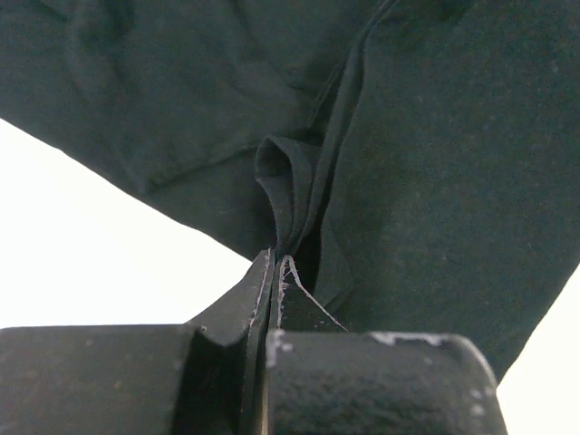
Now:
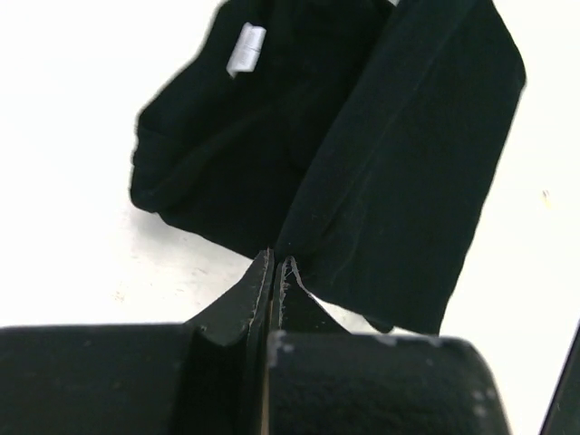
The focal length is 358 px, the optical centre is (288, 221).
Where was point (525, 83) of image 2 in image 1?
out of view
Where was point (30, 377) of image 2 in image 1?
on the gripper
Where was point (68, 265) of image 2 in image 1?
[95, 286]
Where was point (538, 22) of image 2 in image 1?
out of view
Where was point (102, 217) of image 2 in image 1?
[125, 236]
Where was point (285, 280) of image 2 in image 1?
on the gripper
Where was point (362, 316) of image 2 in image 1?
hidden
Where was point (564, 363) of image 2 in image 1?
out of view
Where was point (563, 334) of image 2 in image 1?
out of view
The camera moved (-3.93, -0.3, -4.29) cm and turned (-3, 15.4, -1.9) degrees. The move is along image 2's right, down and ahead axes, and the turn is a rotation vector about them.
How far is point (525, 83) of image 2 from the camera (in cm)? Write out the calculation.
Same point in image 1: out of view, so can't triangulate
Depth ≈ 32.5 cm
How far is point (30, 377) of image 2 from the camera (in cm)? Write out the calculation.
Same point in image 1: it moves with the camera, so can't triangulate
Depth ≈ 3.1 cm
